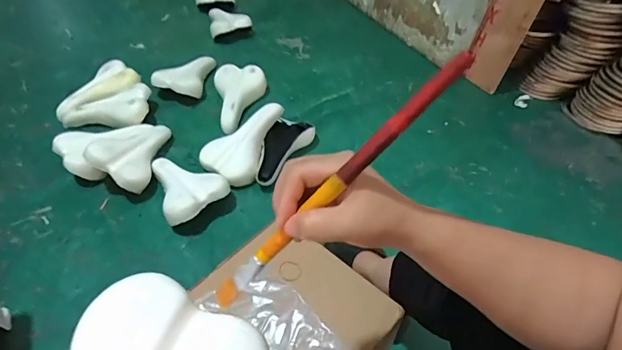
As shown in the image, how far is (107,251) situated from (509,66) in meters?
1.30

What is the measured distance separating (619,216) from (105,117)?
4.522 ft

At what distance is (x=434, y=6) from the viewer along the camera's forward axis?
141.6 centimetres

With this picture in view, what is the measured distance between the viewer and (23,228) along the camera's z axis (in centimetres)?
92.1

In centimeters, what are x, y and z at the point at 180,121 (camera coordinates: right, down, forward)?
(-39.1, -16.0, 119.6)

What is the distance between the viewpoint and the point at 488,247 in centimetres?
31.2

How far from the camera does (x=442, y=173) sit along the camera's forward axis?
1082 millimetres

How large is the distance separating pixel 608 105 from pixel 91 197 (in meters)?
1.45

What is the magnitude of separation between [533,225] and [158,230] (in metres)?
0.93

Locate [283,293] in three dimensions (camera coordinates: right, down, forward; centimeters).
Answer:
(-3.8, 16.7, 56.2)

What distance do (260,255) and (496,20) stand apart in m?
1.32

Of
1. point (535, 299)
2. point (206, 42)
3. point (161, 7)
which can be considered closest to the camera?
point (535, 299)

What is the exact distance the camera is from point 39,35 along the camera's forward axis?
1436mm

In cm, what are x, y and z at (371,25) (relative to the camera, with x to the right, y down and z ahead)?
(25.7, -63.2, 169.4)

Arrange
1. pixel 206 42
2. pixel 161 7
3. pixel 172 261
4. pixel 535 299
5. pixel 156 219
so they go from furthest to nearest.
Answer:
1. pixel 161 7
2. pixel 206 42
3. pixel 156 219
4. pixel 172 261
5. pixel 535 299

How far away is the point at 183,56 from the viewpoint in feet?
4.91

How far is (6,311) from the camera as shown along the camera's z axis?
0.78 m

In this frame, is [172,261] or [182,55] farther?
[182,55]

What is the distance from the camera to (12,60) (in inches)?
51.90

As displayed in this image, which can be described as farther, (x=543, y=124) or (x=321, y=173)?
(x=543, y=124)

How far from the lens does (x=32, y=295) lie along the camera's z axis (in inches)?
31.85

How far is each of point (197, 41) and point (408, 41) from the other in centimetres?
81.7

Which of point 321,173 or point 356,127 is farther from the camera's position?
point 356,127
